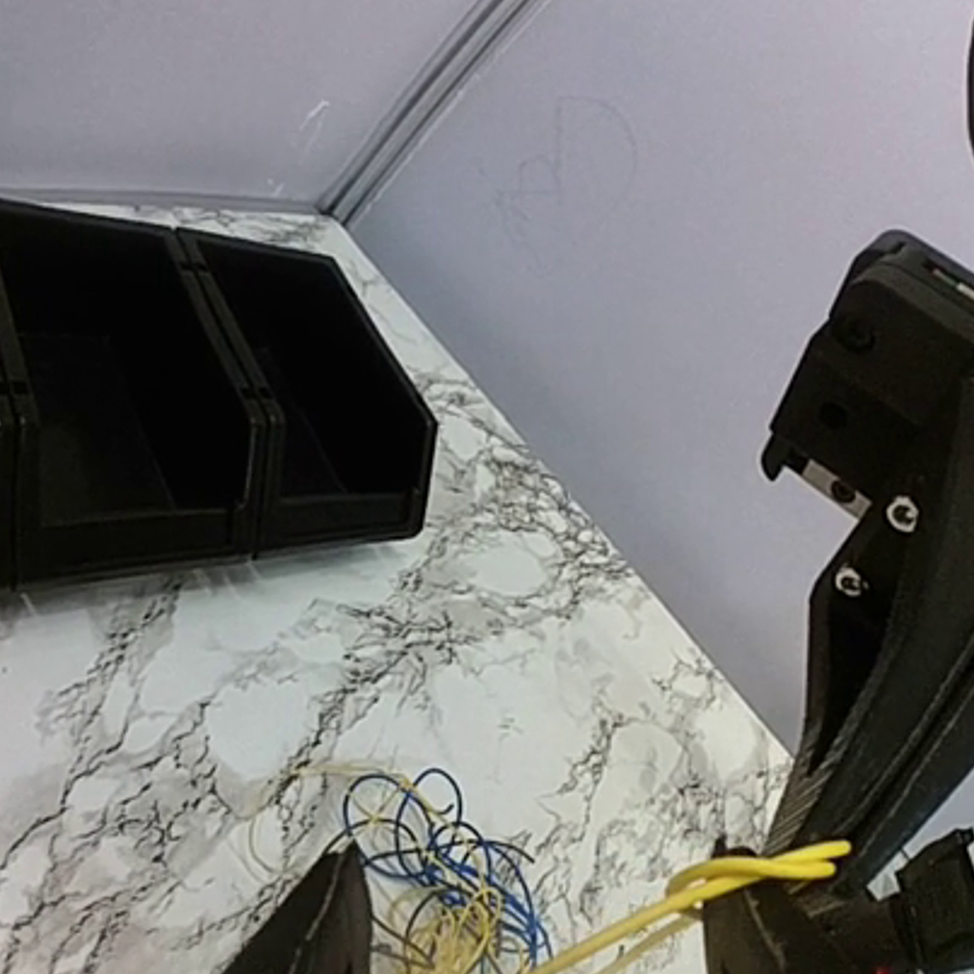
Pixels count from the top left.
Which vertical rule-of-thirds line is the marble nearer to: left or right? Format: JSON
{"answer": "left"}
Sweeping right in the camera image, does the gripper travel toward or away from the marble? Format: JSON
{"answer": "away from"}
